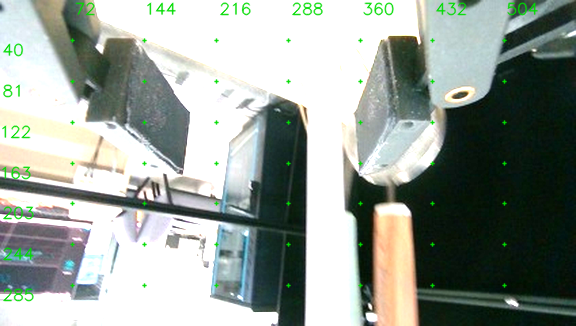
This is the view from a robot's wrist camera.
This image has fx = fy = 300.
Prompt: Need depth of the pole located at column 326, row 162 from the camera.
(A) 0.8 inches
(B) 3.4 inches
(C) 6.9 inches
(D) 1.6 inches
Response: C

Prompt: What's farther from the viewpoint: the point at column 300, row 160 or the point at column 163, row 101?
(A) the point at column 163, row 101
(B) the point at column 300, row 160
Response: B

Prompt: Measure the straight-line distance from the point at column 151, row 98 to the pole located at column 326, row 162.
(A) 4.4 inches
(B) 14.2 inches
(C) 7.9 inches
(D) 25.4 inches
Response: A

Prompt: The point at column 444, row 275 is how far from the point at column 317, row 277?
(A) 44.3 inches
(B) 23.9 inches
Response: A

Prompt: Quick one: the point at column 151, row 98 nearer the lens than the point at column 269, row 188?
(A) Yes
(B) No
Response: A

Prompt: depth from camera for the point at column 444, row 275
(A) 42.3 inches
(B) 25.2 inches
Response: A

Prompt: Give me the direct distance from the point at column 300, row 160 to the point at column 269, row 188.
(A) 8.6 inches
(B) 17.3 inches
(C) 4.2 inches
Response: A

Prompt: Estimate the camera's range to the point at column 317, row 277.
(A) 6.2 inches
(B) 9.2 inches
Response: A

